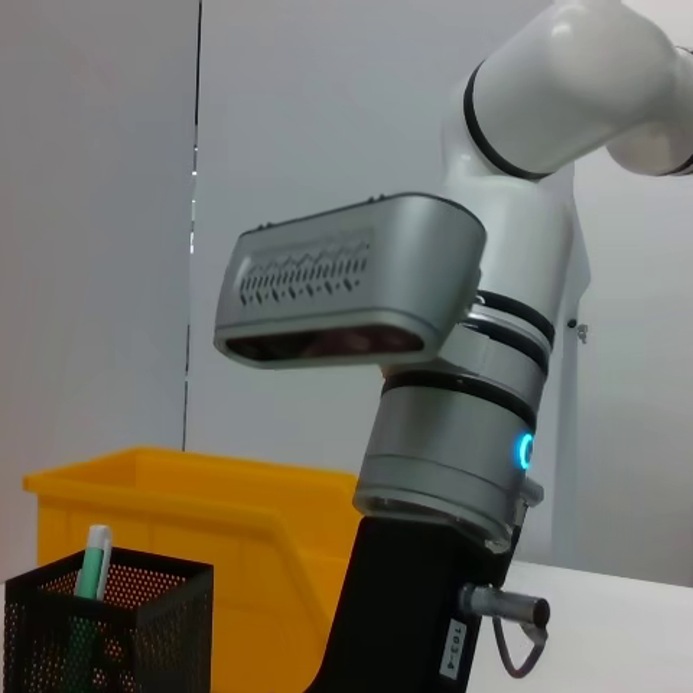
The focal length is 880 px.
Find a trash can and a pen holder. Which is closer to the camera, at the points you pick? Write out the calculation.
Trash can: at (231, 527), depth ≈ 51.5 cm
Pen holder: at (116, 622), depth ≈ 37.5 cm
Compare the depths: 37.5 < 51.5
Closer to the camera: pen holder
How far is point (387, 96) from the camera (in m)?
0.91
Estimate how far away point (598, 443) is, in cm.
263.0
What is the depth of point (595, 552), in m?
2.63
